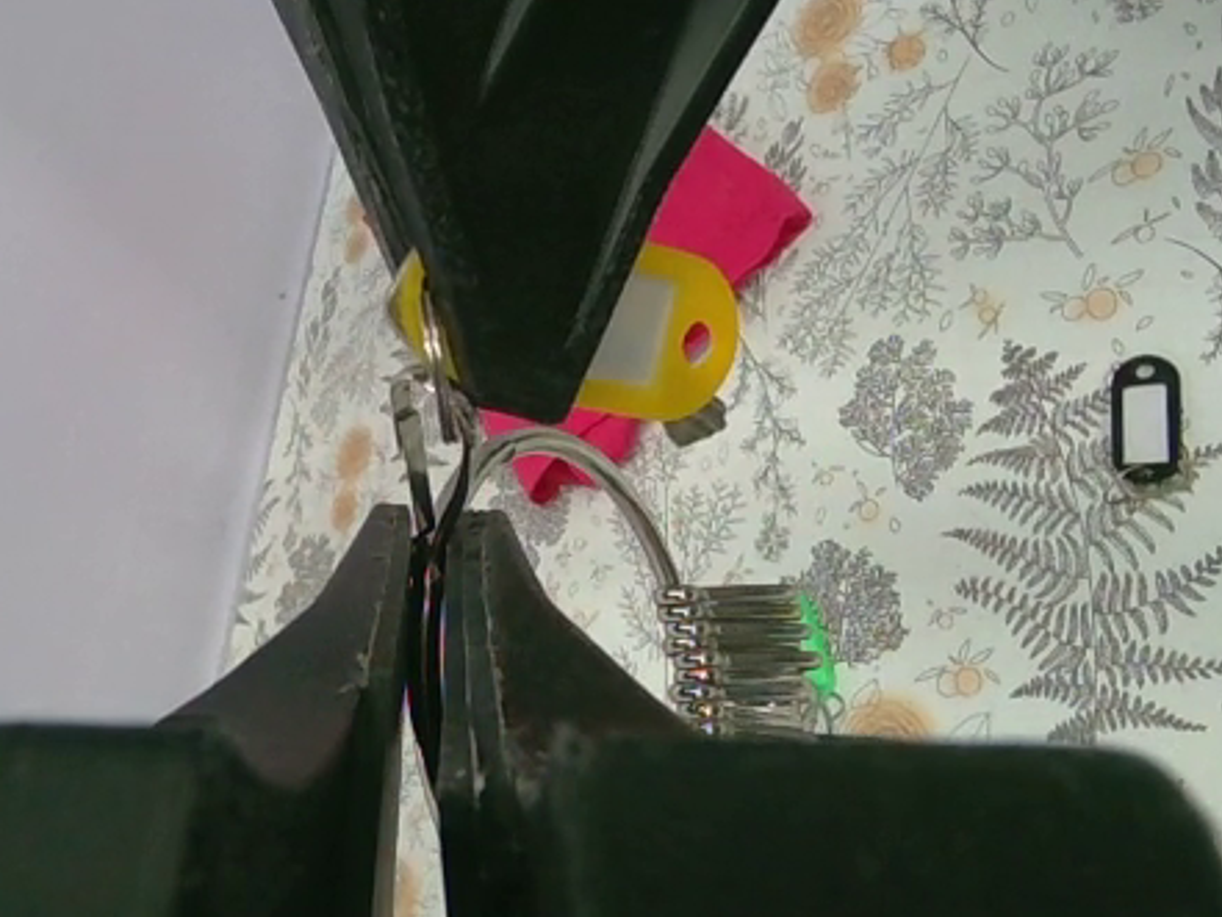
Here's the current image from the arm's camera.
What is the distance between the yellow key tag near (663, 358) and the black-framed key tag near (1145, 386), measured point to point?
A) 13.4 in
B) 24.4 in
A) 13.4 in
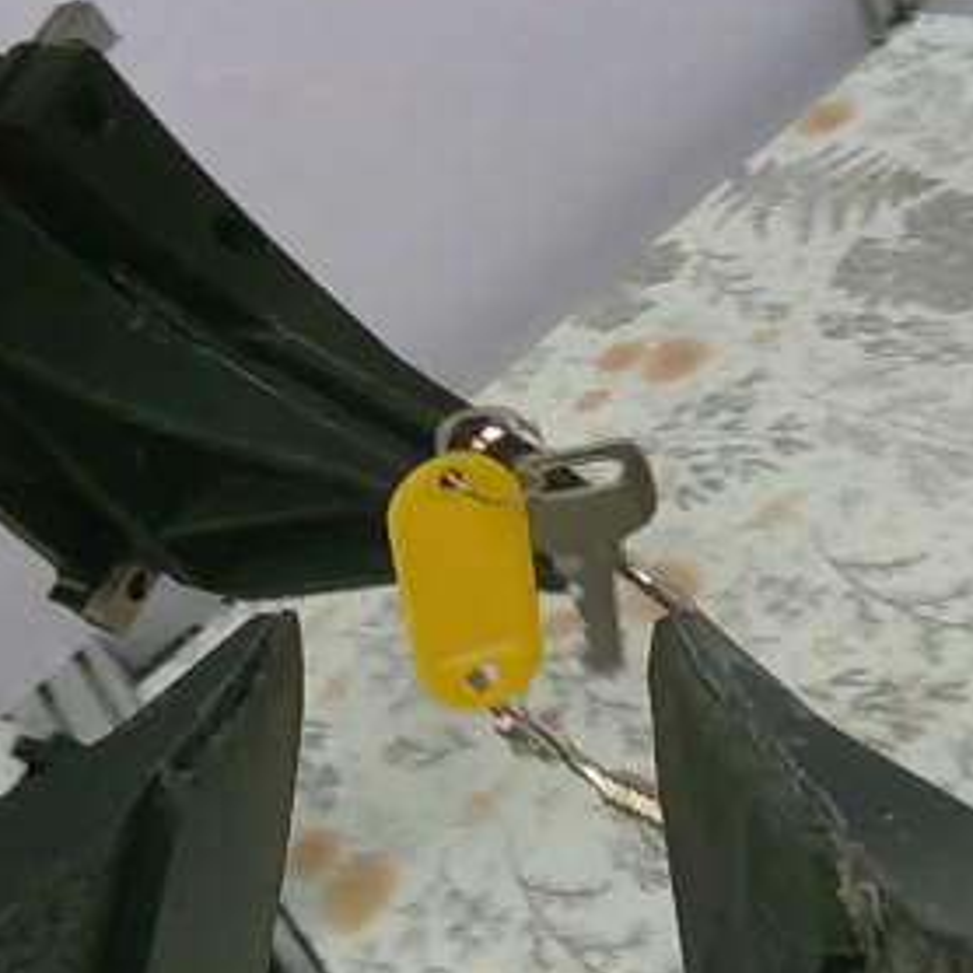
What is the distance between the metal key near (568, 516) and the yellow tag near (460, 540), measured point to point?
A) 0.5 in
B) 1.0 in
B) 1.0 in
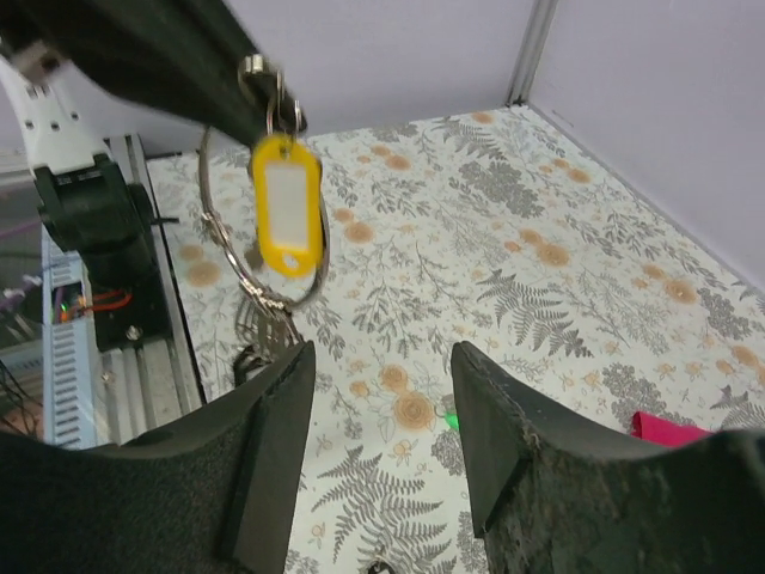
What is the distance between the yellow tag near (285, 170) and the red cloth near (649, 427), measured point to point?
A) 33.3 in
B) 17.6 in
B) 17.6 in
